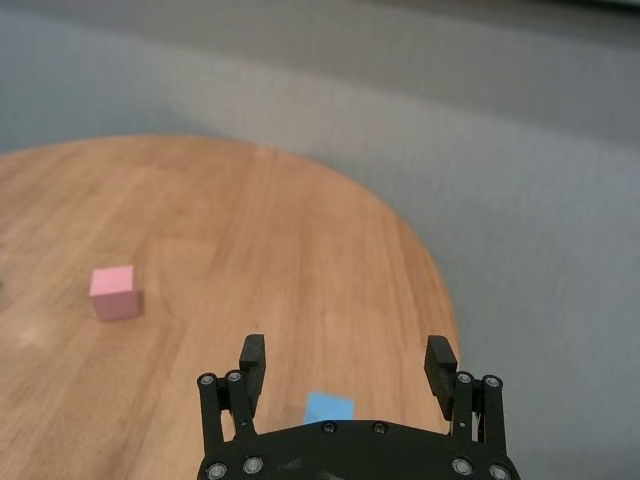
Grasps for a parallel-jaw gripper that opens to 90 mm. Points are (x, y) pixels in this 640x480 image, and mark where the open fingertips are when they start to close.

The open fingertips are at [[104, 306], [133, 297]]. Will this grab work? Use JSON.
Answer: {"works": false, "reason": "too_narrow"}

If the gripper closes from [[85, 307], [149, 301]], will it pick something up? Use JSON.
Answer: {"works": true}

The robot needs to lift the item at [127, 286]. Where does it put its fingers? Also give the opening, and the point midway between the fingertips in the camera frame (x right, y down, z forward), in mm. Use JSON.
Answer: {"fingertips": [[83, 305], [152, 295]], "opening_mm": 53, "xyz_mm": [-168, 48, 327]}

